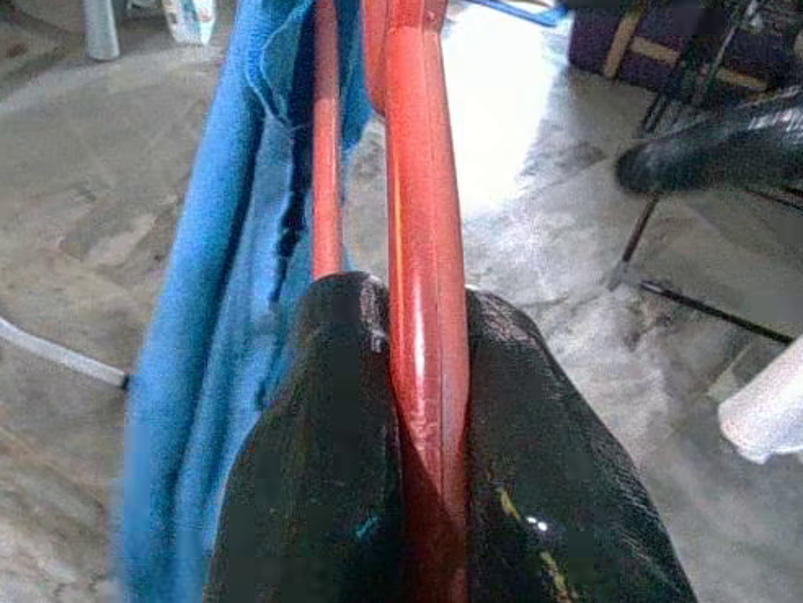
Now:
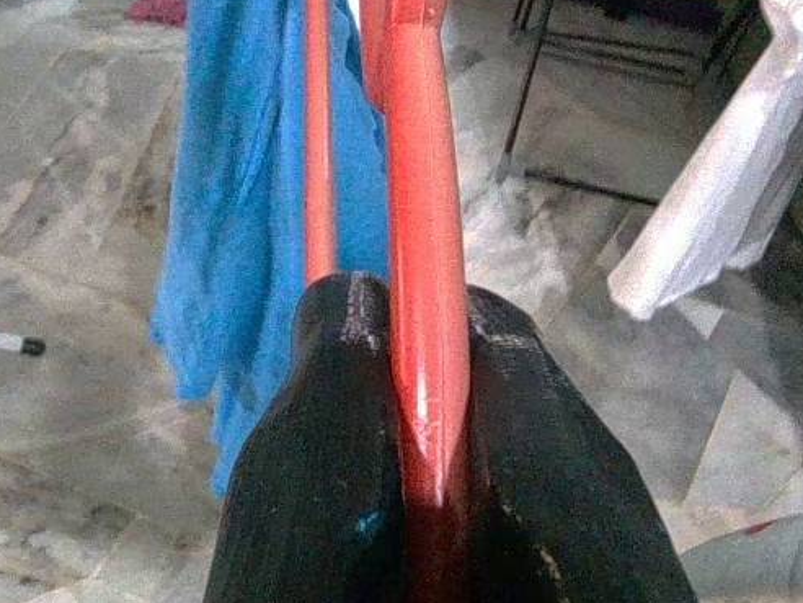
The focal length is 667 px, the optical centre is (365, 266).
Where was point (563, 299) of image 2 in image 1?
[671, 427]
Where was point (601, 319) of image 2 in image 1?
[711, 455]
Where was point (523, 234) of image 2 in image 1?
[632, 348]
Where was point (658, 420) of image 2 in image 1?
[770, 586]
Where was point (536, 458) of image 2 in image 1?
on the gripper
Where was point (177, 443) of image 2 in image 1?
hidden
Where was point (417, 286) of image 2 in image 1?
moved
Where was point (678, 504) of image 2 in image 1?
out of view
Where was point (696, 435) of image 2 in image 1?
out of view
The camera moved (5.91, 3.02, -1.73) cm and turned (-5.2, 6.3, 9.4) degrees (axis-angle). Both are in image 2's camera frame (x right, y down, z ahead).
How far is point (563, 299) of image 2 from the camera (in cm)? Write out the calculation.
In image 1: (671, 427)
Lens distortion: small
With the camera's turn undone = (671, 427) rotated by (5.2, -6.3, -9.4) degrees = (599, 316)
Disparity in x = 599 − 563 = 36 px
Pixels from centre = 599 − 365 = 234 px
Depth = (focal length × move right − pixels from centre × move ahead) ÷ disparity = (667 × 5.91 − 234 × (-1.73)) ÷ 36 = (3941.97 − (-404.82)) ÷ 36 = 4346.79 ÷ 36 = 120.7 cm
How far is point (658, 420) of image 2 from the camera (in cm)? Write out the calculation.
In image 1: (770, 586)
Lens distortion: small
With the camera's turn undone = (770, 586) rotated by (5.2, -6.3, -9.4) degrees = (702, 441)
Disparity in x = 702 − 658 = 44 px
Pixels from centre = 702 − 365 = 337 px
Depth = (focal length × move right − pixels from centre × move ahead) ÷ disparity = (667 × 5.91 − 337 × (-1.73)) ÷ 44 = (3941.97 − (-583.01)) ÷ 44 = 4524.98 ÷ 44 = 102.8 cm
